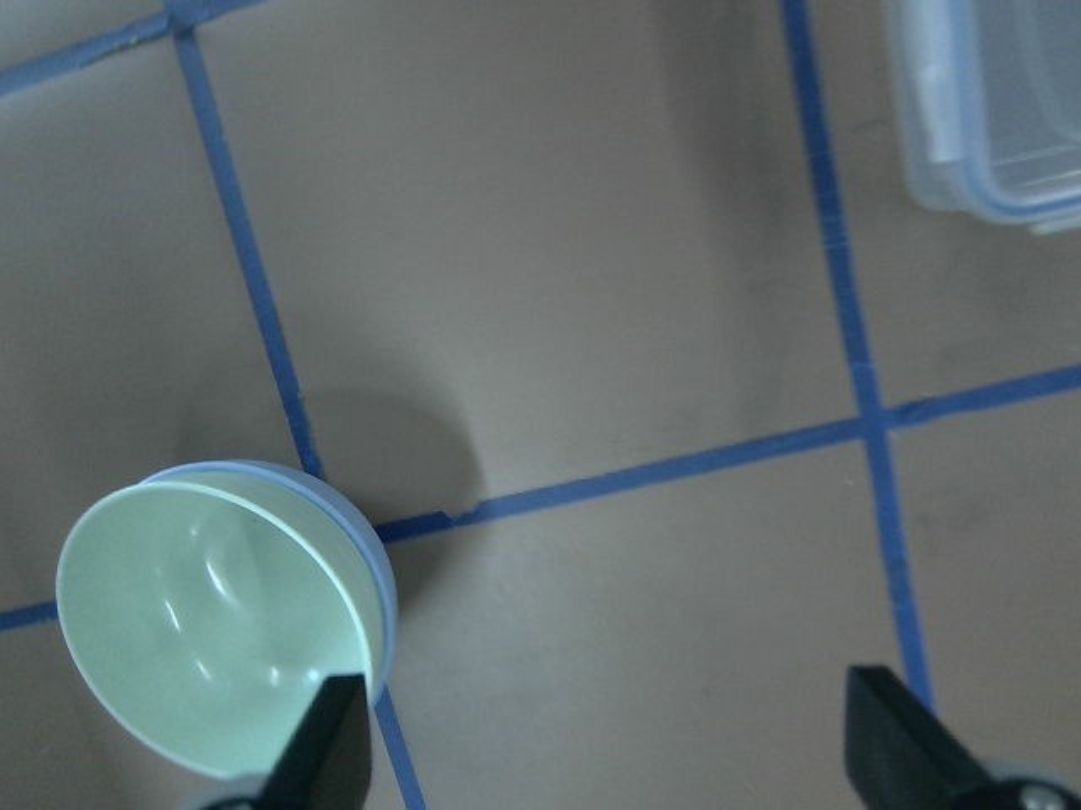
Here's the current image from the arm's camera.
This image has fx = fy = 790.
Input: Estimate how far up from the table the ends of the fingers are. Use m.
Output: 0.192 m.
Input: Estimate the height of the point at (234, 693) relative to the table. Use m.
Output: 0.028 m.
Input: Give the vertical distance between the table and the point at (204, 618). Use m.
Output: 0.019 m.
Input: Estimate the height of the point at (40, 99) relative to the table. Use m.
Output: 0.000 m.
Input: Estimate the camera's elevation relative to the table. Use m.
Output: 0.338 m.
